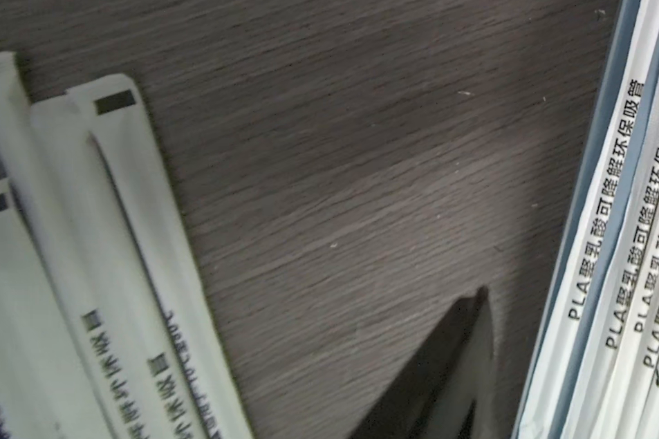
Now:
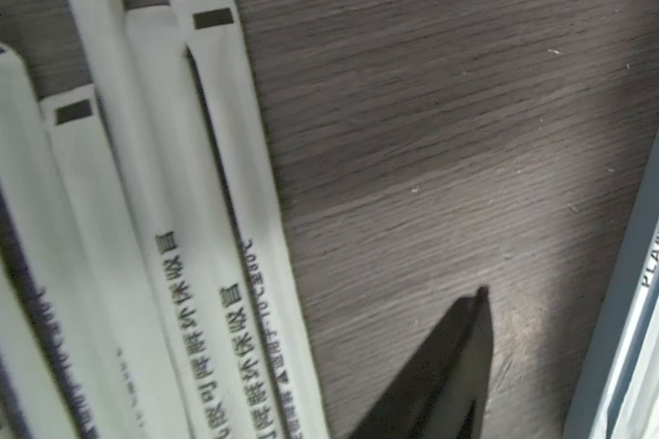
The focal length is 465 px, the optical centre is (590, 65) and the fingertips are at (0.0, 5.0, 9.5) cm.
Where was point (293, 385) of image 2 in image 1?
out of view
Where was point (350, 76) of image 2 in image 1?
[258, 141]
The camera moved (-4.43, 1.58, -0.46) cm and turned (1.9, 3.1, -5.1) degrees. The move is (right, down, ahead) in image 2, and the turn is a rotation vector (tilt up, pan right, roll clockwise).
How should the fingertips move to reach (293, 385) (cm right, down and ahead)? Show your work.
In image 1: out of view, so can't triangulate
Estimated depth ≈ 15.1 cm
Right of the camera ≈ -9.7 cm
Down from the camera ≈ 9.8 cm
From the fingertips = (right, down, depth) − fingertips = (-9.7, 9.8, 15.1) − (0.0, 5.0, 9.5) = (-9.7, 4.8, 5.6) cm
Would closing now pinch that exact spot? no
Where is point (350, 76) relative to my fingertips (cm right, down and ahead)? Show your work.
In image 1: (258, 141)
Lens distortion: small
With the camera's turn undone = (258, 141) rotated by (-1.9, -3.1, 5.1) degrees = (210, 128)
Parallax in x = 210 − 350 = -140 px
Pixels from centre = 210 − 590 = -380 px
Depth = (focal length × move right − pixels from centre × move ahead) / parallax = (465 × (-4.43) − (-380) × (-0.46)) / (-140) = (-2059.95 − 174.8) / (-140) = -2234.75 / (-140) = 16.0 cm
Right of the camera = (x − centre x) × depth / focal length = (350 − 590) × 16.0 / 465 = -8.3 cm
Down from the camera = (y − centre y) × depth / focal length = (76 − 65) × 16.0 / 465 = 0.4 cm
From the fingertips = (right, down, depth) − fingertips = (-8.3, 0.4, 16.0) − (0.0, 5.0, 9.5) = (-8.3, -4.6, 6.5) cm
Would closing now pinch that exact spot? no
